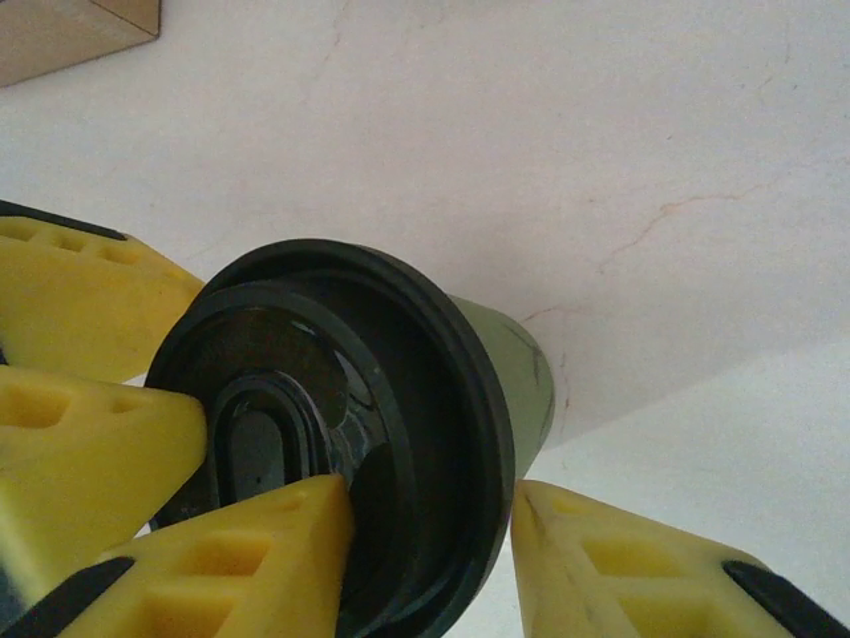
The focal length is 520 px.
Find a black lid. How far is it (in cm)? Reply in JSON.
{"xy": [326, 359], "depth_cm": 9.1}
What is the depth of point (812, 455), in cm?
15.7
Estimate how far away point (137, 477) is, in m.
0.093
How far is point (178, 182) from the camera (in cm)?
28.6
